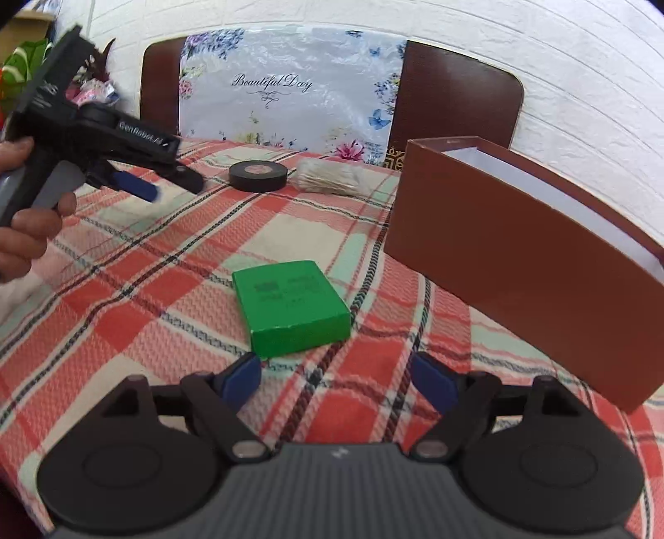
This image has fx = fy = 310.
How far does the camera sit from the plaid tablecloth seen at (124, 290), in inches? 7.0 in
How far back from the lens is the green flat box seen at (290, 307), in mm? 168 mm
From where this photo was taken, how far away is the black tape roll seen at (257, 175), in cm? 33.9 cm
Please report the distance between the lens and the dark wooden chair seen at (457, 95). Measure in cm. 39.9 cm
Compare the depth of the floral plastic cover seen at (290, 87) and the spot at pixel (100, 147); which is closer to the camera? The spot at pixel (100, 147)
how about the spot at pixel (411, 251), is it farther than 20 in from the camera No
